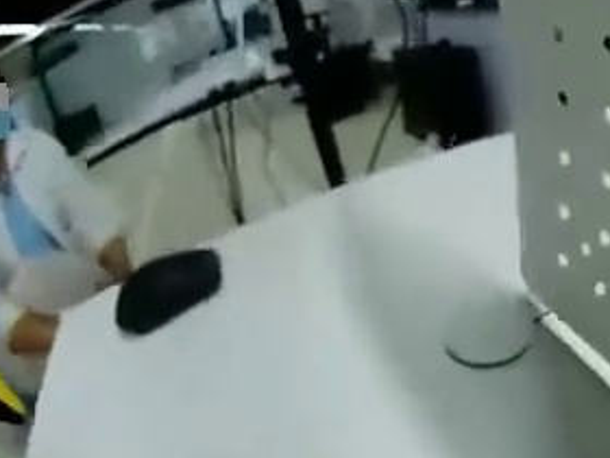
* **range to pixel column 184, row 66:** 5.166 m
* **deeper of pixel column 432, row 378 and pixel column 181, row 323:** pixel column 181, row 323
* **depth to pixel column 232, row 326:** 0.317 m
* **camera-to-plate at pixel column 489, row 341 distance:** 0.225 m
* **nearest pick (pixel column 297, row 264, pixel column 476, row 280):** pixel column 476, row 280
